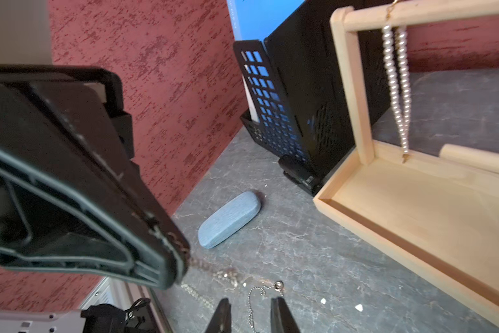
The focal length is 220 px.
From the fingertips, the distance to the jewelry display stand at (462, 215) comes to 354 mm.
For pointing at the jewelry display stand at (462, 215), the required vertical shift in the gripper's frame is down.
